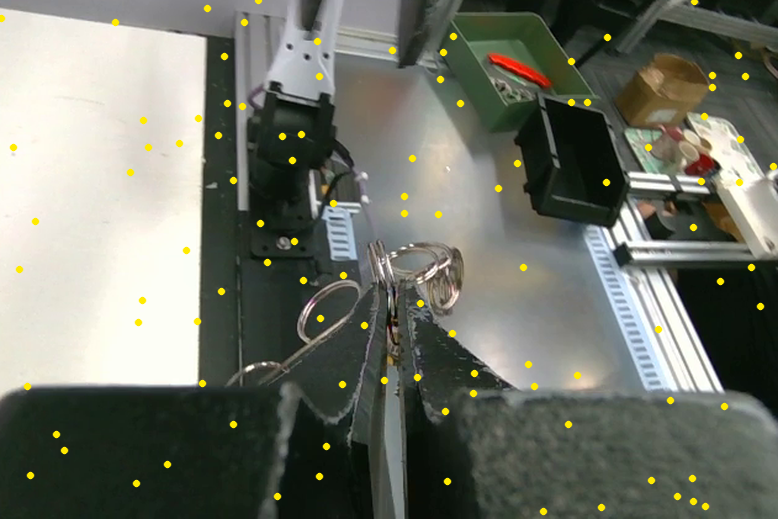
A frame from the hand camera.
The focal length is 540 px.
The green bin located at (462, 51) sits 80.9 cm from the camera.
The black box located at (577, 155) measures 14.0 cm across.
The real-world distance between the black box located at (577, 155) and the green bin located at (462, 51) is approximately 23.3 cm.
